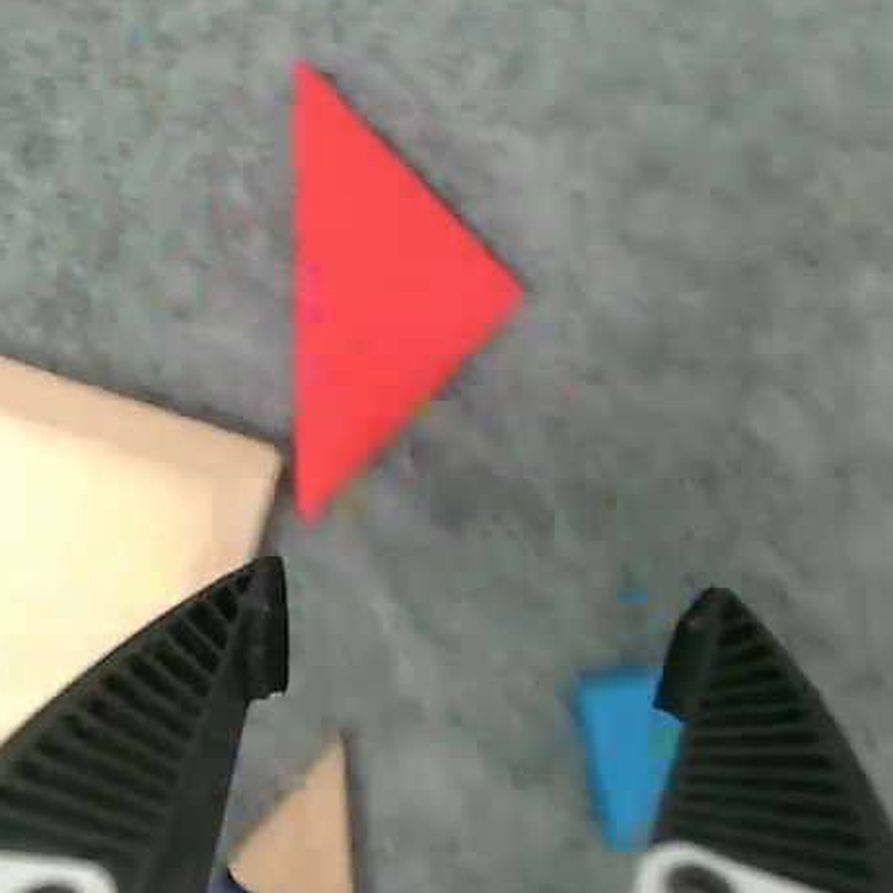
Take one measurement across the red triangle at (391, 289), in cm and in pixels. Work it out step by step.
True size ≈ 5.2 cm
Edge pixels: (292, 289), (522, 289)
Apparent size = 522 - 292 = 230 px
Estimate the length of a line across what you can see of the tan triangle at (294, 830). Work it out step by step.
True size ≈ 2.1 cm
Edge pixels: (249, 833), (348, 827)
Apparent size = √((348 - 249)² + (833 - 827)²) = 99 px
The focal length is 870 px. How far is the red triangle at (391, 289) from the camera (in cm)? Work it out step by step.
Distance from the camera = focal length · true size / apparent size = 870 · 5.2 / 230 = 19.7 cm
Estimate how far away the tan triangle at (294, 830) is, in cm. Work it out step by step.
Distance from the camera = focal length · true size / apparent size = 870 · 2.1 / 99 = 18.5 cm
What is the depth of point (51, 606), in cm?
18.0
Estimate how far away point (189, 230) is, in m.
0.190
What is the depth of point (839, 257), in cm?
21.2
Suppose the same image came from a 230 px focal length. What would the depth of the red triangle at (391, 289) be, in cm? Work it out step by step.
Distance from the camera = focal length · true size / apparent size = 230 · 5.2 / 230 = 5.2 cm
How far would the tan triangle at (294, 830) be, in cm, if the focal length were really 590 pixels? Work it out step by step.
Distance from the camera = focal length · true size / apparent size = 590 · 2.1 / 99 = 12.5 cm
